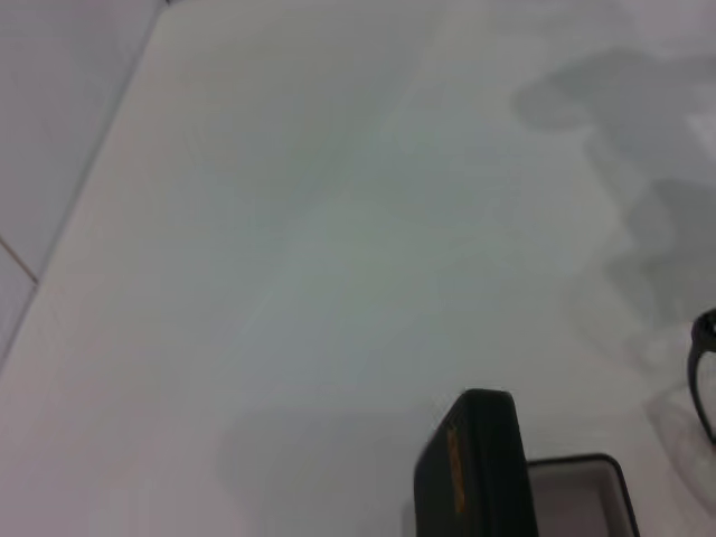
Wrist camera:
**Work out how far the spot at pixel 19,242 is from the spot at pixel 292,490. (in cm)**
25.1

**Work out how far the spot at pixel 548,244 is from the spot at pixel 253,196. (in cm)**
21.0

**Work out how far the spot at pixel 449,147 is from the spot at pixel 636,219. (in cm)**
13.5

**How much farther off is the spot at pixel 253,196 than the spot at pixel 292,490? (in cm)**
14.6

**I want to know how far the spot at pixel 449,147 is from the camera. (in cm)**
48.2

